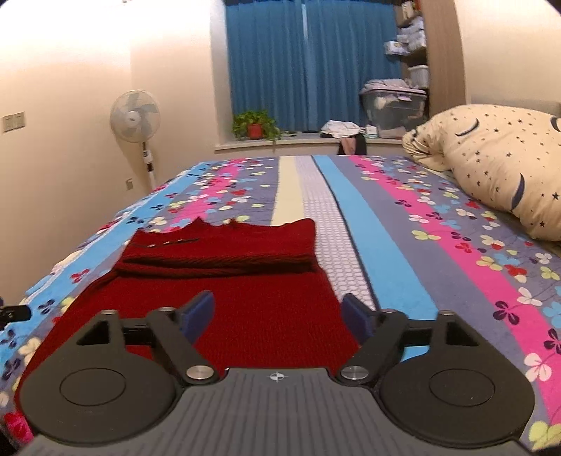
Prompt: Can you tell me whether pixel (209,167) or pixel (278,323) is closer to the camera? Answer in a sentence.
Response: The nearer one is pixel (278,323).

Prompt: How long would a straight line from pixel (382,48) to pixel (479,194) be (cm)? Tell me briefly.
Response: About 235 cm apart.

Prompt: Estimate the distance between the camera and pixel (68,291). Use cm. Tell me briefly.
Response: Close to 45 cm.

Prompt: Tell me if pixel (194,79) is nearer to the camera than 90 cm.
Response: No.

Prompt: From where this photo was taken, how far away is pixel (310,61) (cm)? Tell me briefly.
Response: 229 cm from the camera.

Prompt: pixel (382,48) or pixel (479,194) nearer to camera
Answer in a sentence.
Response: Pixel (479,194) is nearer.

